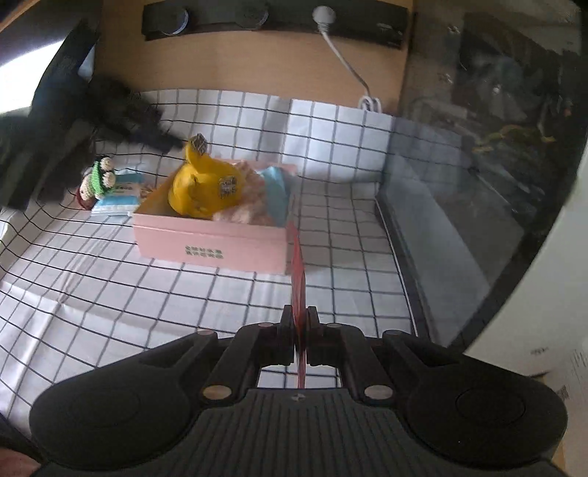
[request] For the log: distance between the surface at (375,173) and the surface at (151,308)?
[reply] About 39.0 cm apart.
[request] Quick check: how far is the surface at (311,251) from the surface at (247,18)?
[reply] Best guess: 38.4 cm.
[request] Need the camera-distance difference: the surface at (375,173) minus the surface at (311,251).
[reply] The surface at (375,173) is farther by 7.7 cm.
